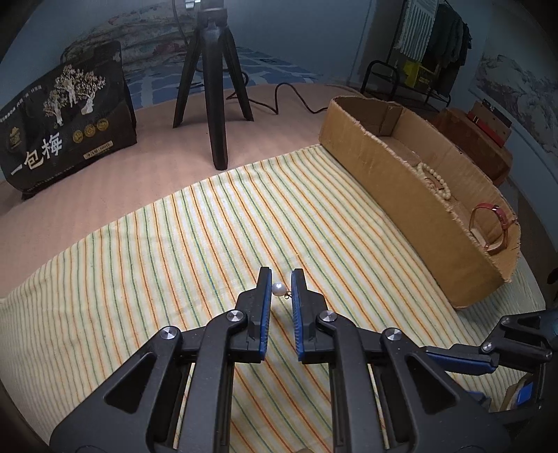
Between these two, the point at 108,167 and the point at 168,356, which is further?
the point at 108,167

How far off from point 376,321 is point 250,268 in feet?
0.32

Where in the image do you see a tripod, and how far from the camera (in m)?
(213, 86), 0.177 m

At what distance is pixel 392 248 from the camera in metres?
0.17

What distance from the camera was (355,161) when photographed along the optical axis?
205 millimetres

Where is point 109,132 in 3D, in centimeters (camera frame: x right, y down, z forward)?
(-21.4, -11.1, 19.1)

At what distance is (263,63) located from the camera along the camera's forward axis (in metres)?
0.67

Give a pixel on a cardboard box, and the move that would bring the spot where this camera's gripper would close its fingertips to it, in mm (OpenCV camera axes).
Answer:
(401, 181), offset (102, -67, 26)

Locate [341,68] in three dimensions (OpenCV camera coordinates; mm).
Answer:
(572, -1405, 1562)

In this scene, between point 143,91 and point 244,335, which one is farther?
point 143,91

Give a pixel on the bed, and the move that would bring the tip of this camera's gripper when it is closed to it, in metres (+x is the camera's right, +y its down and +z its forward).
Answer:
(105, 181), offset (-0.198, -0.080, 0.052)

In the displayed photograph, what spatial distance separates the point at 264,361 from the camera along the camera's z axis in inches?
4.25

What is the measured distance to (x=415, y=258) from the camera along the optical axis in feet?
0.55

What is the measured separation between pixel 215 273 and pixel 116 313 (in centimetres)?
8.2

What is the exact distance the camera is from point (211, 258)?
14.7 cm

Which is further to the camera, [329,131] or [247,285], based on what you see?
[329,131]

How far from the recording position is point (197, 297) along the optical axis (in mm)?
127

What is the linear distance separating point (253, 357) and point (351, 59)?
222.8cm

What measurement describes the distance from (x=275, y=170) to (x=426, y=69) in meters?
2.30

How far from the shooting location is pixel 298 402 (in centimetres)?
9.2

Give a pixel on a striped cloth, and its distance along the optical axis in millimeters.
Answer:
(174, 243), 149 millimeters
